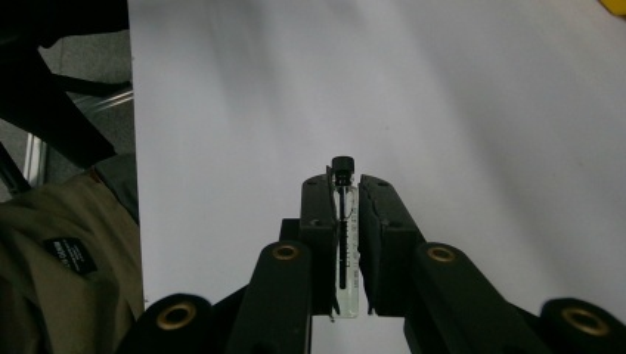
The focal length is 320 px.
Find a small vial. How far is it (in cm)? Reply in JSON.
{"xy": [344, 191], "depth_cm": 9.5}
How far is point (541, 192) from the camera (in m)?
0.171
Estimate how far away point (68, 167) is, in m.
1.186
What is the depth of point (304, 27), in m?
0.250
